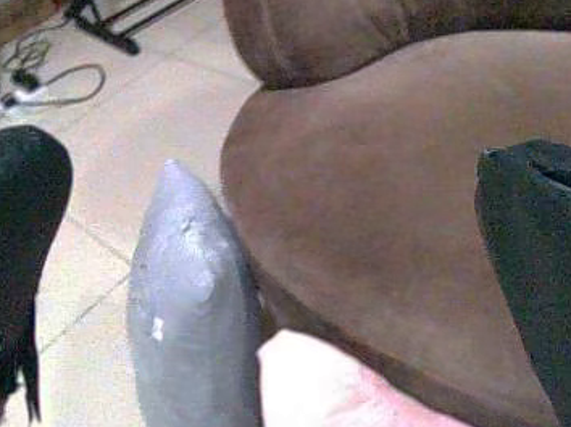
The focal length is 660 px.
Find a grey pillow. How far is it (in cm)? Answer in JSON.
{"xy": [192, 311], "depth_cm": 68.8}
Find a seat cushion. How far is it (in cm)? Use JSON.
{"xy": [350, 168], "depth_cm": 70.6}
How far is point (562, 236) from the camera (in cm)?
7.9
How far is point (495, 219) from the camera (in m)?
0.097
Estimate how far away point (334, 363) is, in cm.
60.0
